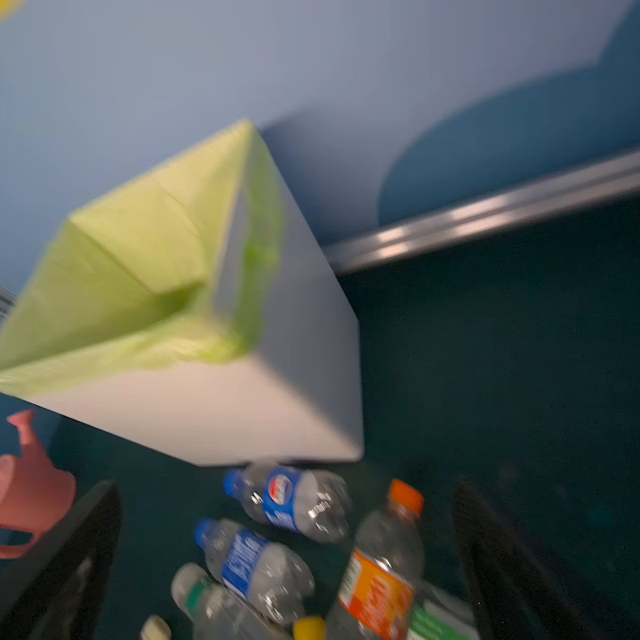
### in the image, relative to the white cap at (191, 574), is the orange-label bottle left or right?
right

### down or up in the image to bring the gripper closer to the orange-label bottle?
down

